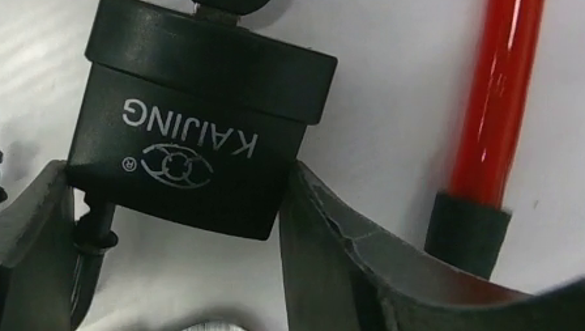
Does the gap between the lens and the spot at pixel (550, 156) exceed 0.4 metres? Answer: No.
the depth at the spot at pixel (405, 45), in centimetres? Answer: 15.0
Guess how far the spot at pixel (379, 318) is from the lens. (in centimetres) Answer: 7.6
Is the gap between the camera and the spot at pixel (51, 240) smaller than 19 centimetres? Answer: Yes.
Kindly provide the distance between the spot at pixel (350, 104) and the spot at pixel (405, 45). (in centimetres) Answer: 2.0
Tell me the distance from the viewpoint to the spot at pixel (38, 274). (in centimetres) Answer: 9.3
